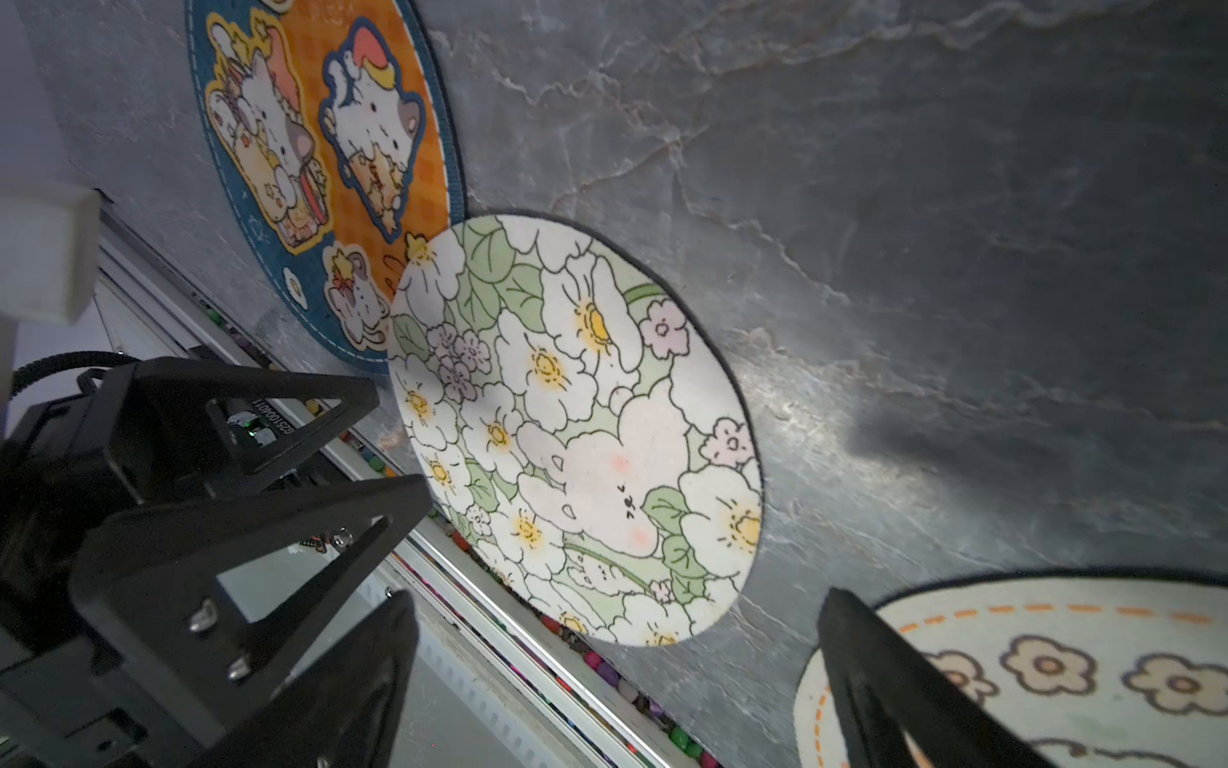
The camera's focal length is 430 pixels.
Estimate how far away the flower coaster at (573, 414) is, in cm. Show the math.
Physical span ≈ 17.0 cm
Edge pixels: (447, 231), (705, 627)
Span in the image = √((705 − 447)² + (627 − 231)²) = 473 px
Distance from the camera = focal length × physical span ÷ span in the image = 430 × 17.0 ÷ 473 = 15.5 cm
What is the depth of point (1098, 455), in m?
0.093
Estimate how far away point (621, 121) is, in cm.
11.6
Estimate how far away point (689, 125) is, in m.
0.108
